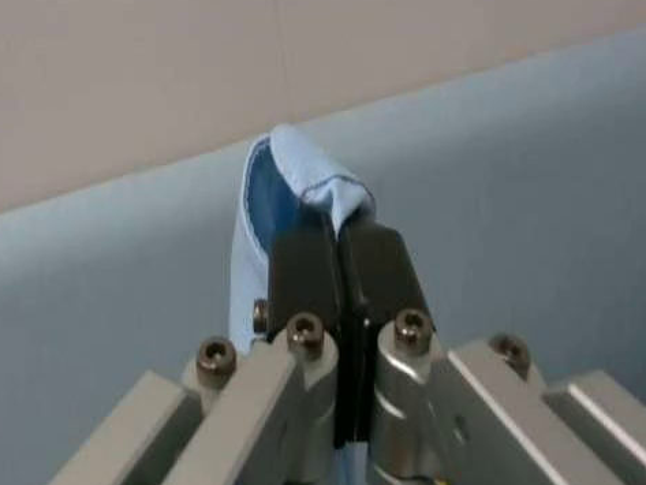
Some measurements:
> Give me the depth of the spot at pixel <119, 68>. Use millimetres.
504
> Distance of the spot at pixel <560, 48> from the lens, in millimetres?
596
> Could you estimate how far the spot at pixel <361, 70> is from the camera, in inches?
22.1
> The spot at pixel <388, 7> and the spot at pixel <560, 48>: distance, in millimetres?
236
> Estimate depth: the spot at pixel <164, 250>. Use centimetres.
47.9
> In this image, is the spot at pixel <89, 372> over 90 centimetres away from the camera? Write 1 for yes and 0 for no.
0
